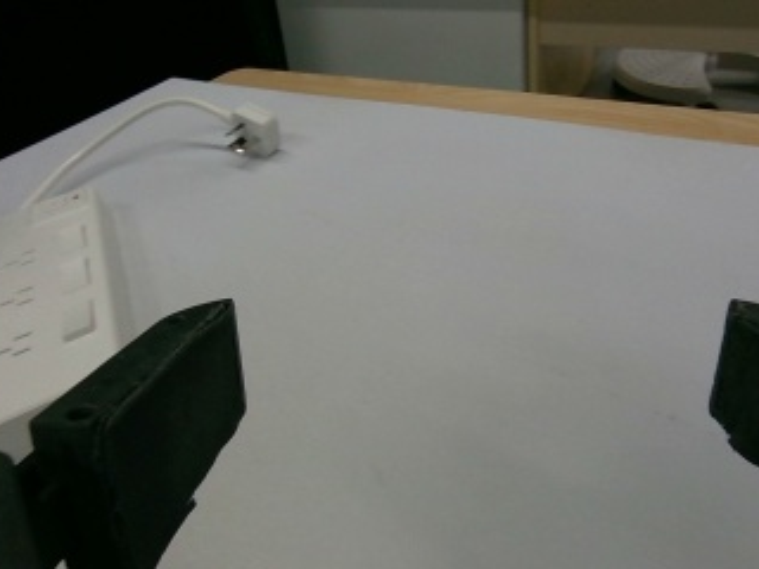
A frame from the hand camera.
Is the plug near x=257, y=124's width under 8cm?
yes
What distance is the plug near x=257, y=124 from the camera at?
I'd say 400mm.
